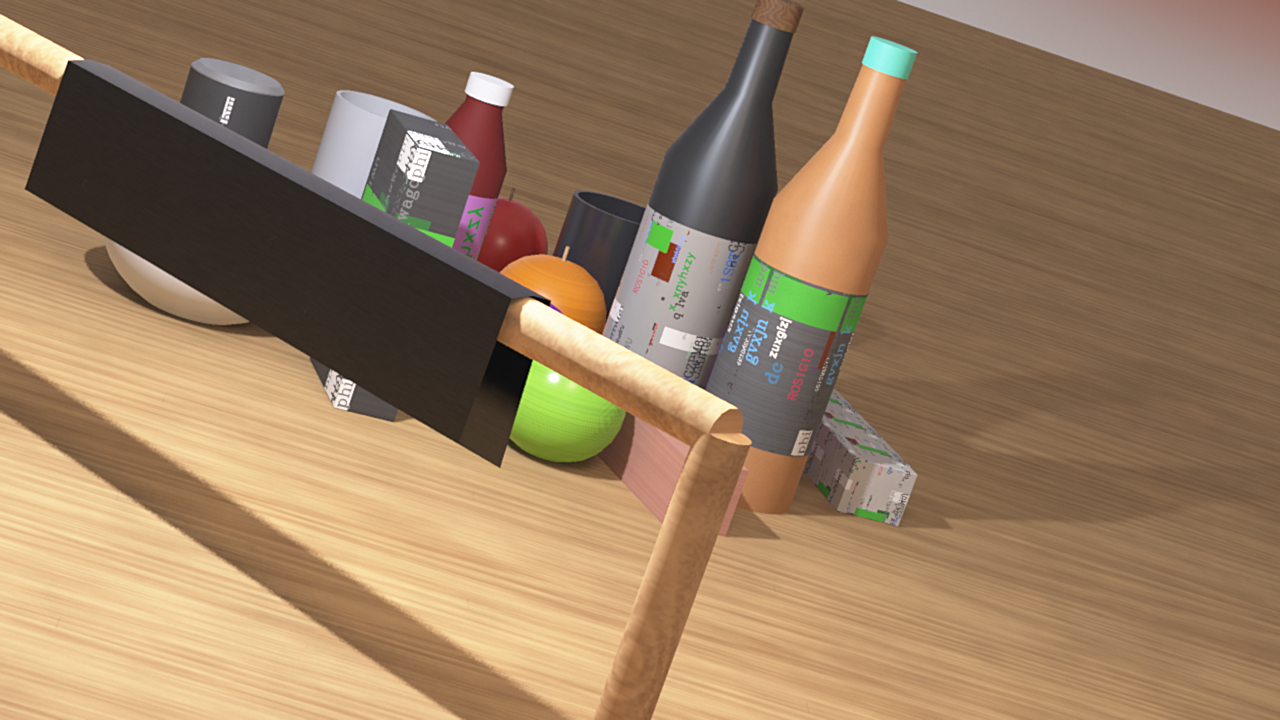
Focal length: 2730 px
Guess how far the bottle at (707, 213) is from the lens.
Estimated at 5.6 ft.
Guess how far the box at (858, 466) is from the lens.
Estimated at 5.8 ft.
Guess how far the surface at (578, 291) is from the lens.
Estimated at 6.0 ft.
Guess how far the surface at (693, 388) is from the lens.
Estimated at 3.8 ft.
